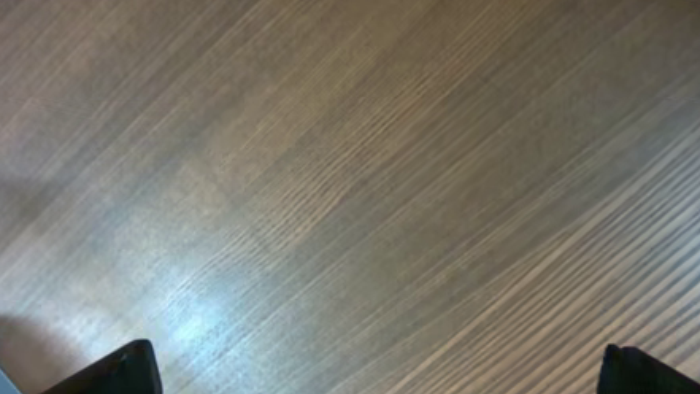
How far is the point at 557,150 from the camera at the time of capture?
12.68 inches

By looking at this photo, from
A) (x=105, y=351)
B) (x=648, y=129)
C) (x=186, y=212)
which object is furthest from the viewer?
(x=105, y=351)

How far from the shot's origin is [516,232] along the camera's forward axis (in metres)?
0.333

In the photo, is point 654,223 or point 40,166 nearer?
point 654,223

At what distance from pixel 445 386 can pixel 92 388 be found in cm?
31.3

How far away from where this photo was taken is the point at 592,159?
31.8cm

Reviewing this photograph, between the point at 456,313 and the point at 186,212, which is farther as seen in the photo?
the point at 186,212

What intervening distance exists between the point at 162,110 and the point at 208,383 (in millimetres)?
202

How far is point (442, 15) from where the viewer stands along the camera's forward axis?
1.080 ft

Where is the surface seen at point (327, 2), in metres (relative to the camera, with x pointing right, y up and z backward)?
(-0.014, 0.131, -0.345)

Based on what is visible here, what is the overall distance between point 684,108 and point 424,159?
0.547 feet

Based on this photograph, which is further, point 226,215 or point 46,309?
point 46,309

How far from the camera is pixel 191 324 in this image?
391 millimetres

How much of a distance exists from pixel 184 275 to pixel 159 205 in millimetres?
54

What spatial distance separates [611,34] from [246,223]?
274 millimetres

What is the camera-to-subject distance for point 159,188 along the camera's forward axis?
15.20 inches

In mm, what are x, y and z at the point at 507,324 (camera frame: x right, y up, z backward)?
(106, -86, -341)

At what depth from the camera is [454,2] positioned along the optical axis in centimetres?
32.7

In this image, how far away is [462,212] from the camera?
0.339 metres

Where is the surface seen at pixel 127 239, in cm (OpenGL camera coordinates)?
(-16.3, -3.1, -39.6)

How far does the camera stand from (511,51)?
1.056 ft

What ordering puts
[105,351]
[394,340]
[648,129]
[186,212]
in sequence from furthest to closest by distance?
1. [105,351]
2. [186,212]
3. [394,340]
4. [648,129]

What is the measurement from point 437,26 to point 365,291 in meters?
0.185
